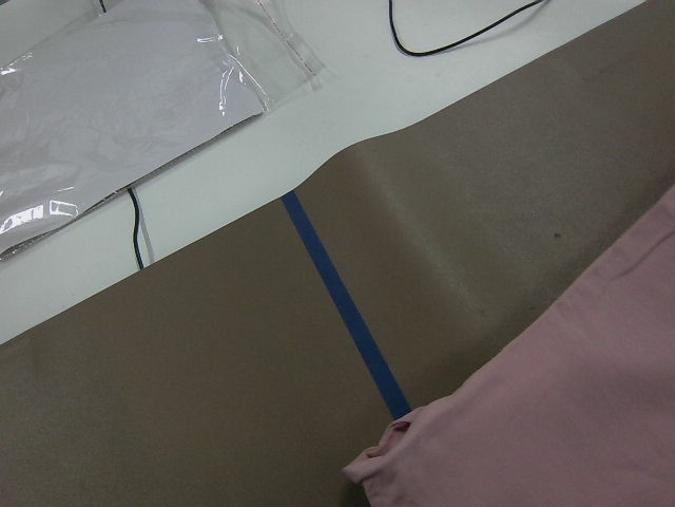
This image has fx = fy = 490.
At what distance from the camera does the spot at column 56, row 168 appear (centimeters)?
54 cm.
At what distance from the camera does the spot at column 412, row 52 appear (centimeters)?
51 cm.
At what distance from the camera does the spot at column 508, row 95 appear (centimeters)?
32 cm.
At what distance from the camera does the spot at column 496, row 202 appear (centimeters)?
29 cm.
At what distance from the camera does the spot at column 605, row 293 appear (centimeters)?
25 cm.
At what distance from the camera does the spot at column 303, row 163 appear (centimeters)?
47 cm.
